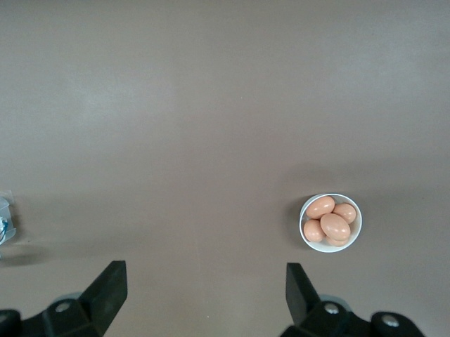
(1) Which lateral direction in the image, right or left, should the bowl @ column 322, row 246 be shifted to align with the gripper?
Solution: Left.
(2) Based on the image, should the gripper go left or right to retreat from the small tan-orange oval egg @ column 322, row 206?
Solution: Left.
